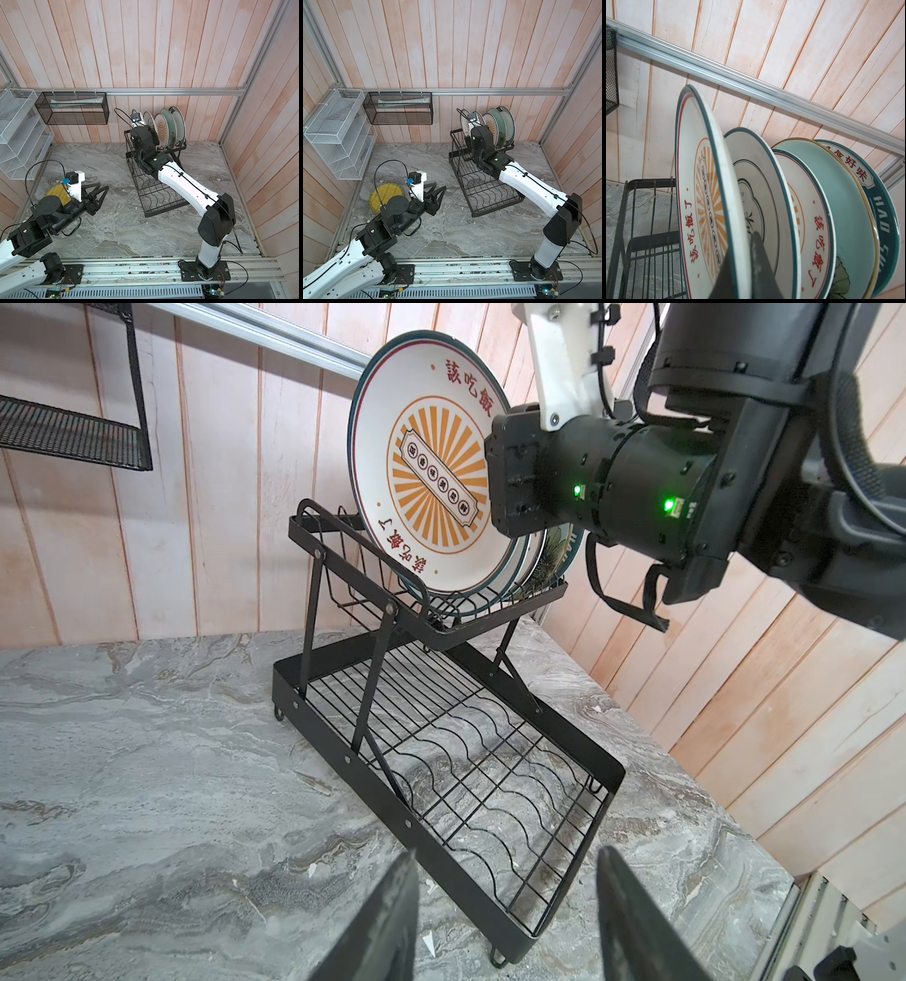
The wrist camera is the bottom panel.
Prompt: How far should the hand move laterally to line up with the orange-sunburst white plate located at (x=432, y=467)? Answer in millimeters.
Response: left by 63

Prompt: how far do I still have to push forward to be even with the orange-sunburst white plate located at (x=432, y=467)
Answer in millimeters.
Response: 325

